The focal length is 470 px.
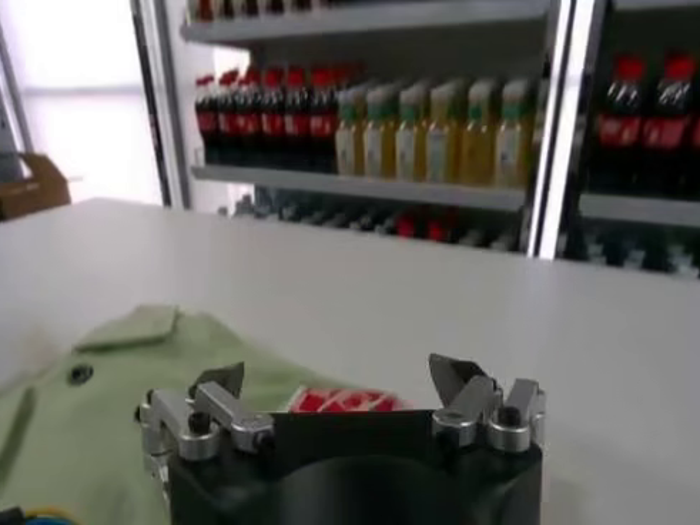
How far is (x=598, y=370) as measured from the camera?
0.938ft

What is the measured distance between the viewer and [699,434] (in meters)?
0.241

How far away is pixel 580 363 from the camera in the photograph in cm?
29.2

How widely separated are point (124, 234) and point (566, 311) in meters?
0.439

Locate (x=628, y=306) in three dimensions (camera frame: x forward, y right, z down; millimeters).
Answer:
(348, 200, 31)

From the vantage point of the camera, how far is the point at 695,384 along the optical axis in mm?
273

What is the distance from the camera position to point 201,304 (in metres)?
0.367

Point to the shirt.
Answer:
(53, 421)

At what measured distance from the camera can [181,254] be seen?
0.454 metres

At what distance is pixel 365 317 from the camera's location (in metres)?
0.344

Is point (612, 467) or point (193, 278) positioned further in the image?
point (193, 278)

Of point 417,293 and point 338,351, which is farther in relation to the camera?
point 417,293

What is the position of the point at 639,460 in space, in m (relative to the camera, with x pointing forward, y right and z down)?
(0.227, 0.137, 0.093)

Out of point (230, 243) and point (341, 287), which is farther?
point (230, 243)

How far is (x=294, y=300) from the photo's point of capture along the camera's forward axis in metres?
0.368

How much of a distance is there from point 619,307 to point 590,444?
0.145 meters

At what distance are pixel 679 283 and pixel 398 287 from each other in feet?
0.709

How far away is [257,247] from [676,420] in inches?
13.74
